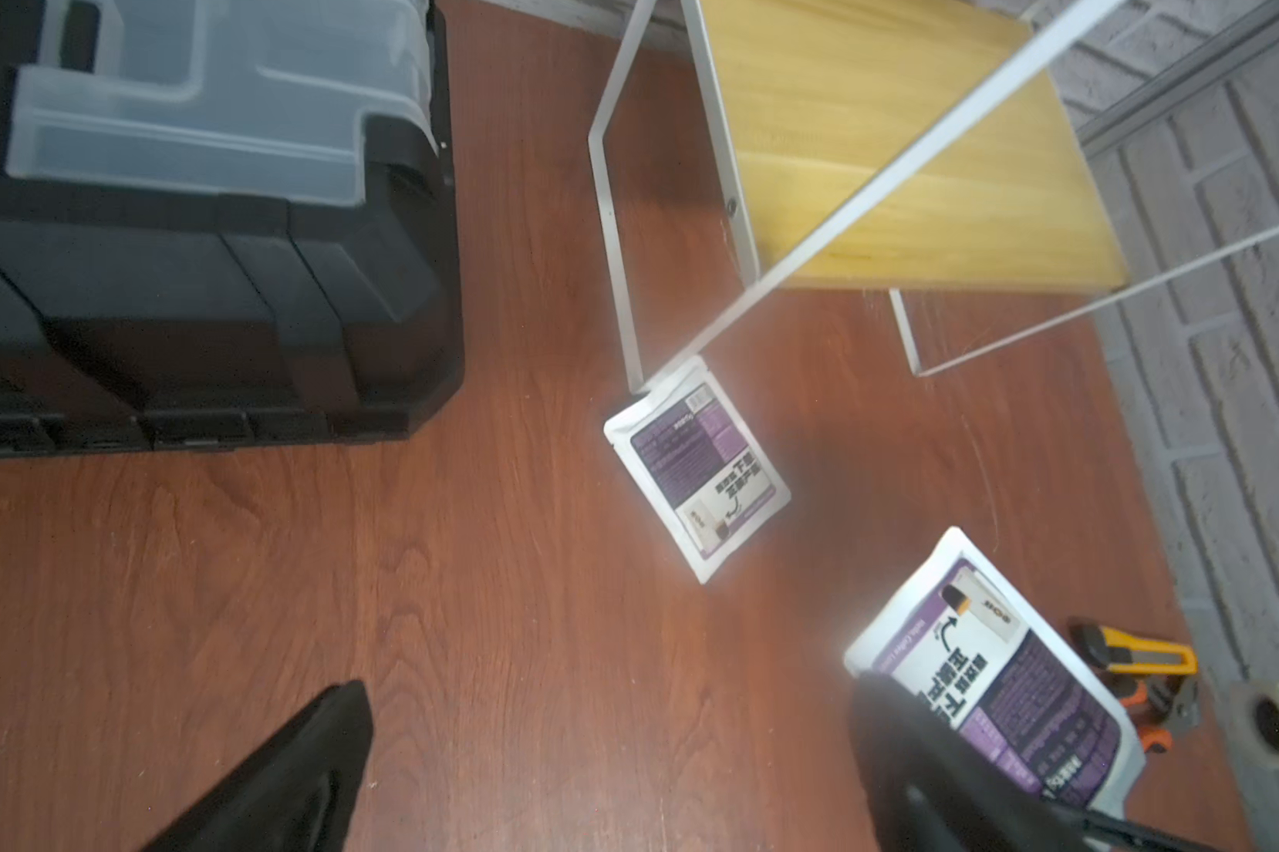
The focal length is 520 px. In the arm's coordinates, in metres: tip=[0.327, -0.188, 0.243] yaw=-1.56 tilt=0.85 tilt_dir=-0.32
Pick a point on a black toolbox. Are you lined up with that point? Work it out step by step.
Black toolbox: pixel (98, 317)
Going straight down, the gripper lands at: (479, 619)
Error right in the picture ≈ -0.123 m
Error up in the picture ≈ 0.081 m
Picture right, in the arm's axes = (cos(yaw), sin(yaw)) = (cos(-1.56), sin(-1.56)) = (0.011, -1.000)
Picture up, in the arm's axes = (-sin(yaw), cos(yaw)) = (1.000, 0.011)
Move = error right × picture right + error up × picture up = -0.123 × (0.011, -1.000) + 0.081 × (1.000, 0.011) = (0.080, 0.124) m
Goal = tip + move = (0.327, -0.188) + (0.080, 0.124) = (0.407, -0.064) m
Length of the move = √(0.080² + 0.124²) = 0.148 m
Lined up (within 0.02 m)? 0.148 ≥ 0.02, so no
